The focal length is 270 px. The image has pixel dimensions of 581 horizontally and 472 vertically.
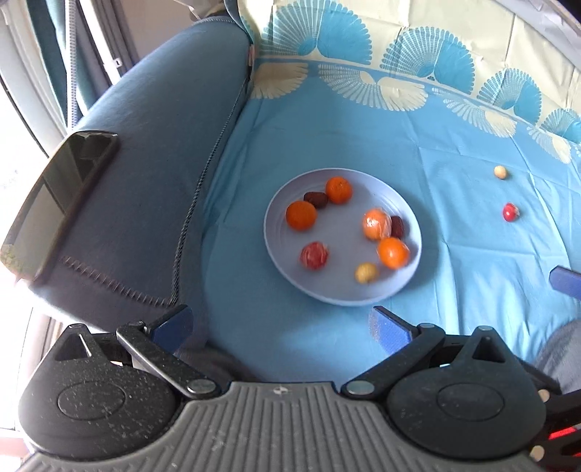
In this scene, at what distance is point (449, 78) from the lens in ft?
1.680

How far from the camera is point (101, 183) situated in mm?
201

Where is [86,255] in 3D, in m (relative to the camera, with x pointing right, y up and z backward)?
(-0.159, -0.010, -0.177)

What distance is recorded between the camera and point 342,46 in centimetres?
50.5

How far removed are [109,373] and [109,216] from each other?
0.618 ft

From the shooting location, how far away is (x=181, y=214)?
0.294 meters

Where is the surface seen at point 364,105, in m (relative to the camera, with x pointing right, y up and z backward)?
(0.173, 0.293, -0.504)

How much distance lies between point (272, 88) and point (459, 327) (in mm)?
579

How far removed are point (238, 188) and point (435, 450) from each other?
0.386 m

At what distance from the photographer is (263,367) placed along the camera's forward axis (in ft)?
0.874

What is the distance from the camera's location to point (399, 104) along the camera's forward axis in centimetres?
51.0

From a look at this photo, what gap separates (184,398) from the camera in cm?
5.7

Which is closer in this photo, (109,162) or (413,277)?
(109,162)

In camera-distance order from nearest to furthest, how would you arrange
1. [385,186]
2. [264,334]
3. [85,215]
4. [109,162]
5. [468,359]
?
[468,359], [85,215], [109,162], [264,334], [385,186]

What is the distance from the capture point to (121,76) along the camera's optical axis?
557 millimetres

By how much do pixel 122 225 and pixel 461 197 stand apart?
478 millimetres

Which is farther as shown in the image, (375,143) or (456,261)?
(375,143)

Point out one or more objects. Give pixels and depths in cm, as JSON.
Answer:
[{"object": "phone", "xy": [54, 203], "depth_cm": 17.2}]
